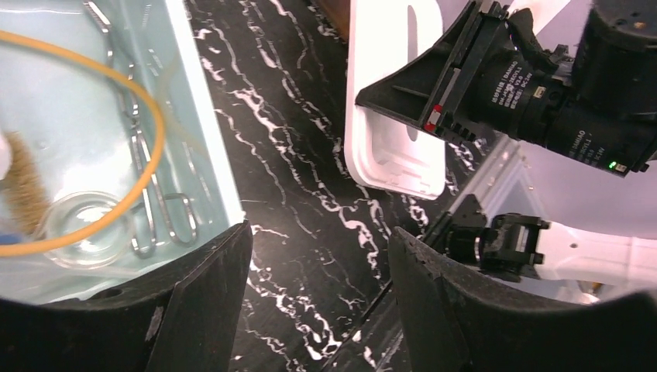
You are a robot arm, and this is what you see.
### Left/right offset of the white lid at (x=393, y=154) with respect to the end effector? Reply in plain English.
Maybe 7.6 cm to the right.

### Is the brush at (x=23, y=190) positioned to the left or right of the gripper in this frame? Reply in plain English.
Left, that's it.

### How far must the end effector move forward until its tips are level with the white lid at (x=393, y=154)? Reply in plain English.
I'd say 17.1 cm.

